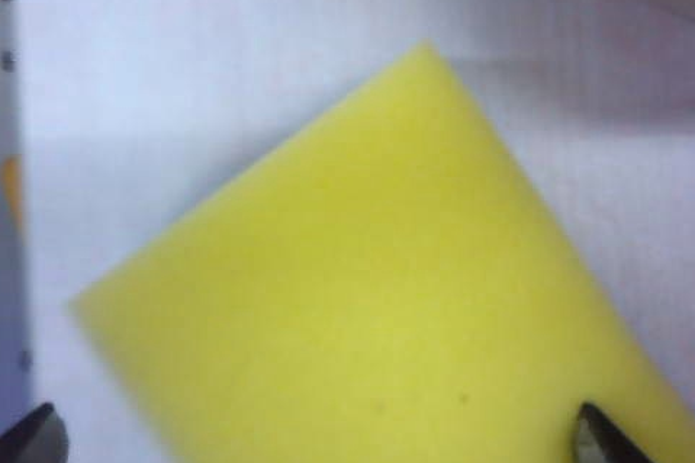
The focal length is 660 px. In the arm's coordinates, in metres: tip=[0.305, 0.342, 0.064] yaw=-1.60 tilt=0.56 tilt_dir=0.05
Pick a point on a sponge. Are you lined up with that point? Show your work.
Sponge: pixel (372, 324)
Spot straight below the gripper: (319, 402)
Error right in the image ≈ 0.008 m
Error up in the image ≈ 0.012 m
Image right, in the arm's axes = (cos(yaw), sin(yaw)) = (cos(-1.60), sin(-1.60)) = (-0.029, -1.000)
Image up, in the arm's axes = (-sin(yaw), cos(yaw)) = (1.000, -0.029)
Move = error right × image right + error up × image up = 0.008 × (-0.029, -1.000) + 0.012 × (1.000, -0.029) = (0.012, -0.008) m
Target = tip + move = (0.305, 0.342) + (0.012, -0.008) = (0.317, 0.334) m
Length of the move = √(0.012² + (-0.008)²) = 0.014 m
Lined up (within 0.02 m)? 0.014 < 0.02, so yes
